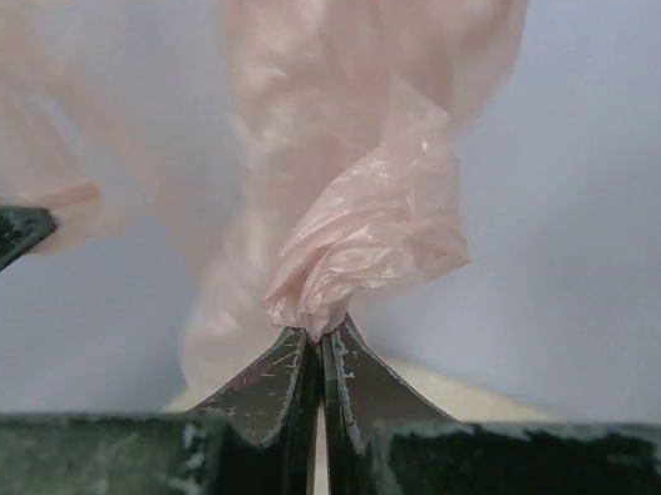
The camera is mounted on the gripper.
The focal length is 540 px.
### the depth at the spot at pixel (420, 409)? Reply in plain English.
The camera depth at the spot at pixel (420, 409) is 3.2 inches.

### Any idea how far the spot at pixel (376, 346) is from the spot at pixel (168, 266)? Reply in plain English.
The spot at pixel (168, 266) lies at a distance from the spot at pixel (376, 346) of about 14.4 inches.

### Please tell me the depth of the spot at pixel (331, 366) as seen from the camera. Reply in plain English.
The depth of the spot at pixel (331, 366) is 3.9 inches.

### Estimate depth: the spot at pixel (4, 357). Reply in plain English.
Relative to the camera, the spot at pixel (4, 357) sits at a depth of 28.2 inches.

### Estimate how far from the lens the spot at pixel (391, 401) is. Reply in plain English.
From the lens, the spot at pixel (391, 401) is about 3.2 inches away.

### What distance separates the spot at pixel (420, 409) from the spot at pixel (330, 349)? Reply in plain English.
A straight line from the spot at pixel (420, 409) to the spot at pixel (330, 349) would be 1.2 inches long.

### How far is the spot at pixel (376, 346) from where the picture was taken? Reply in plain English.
The spot at pixel (376, 346) appears at a camera distance of 34.9 inches.

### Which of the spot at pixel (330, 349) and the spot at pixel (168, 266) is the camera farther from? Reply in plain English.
Of the two, the spot at pixel (330, 349) and the spot at pixel (168, 266), the farther is the spot at pixel (168, 266).

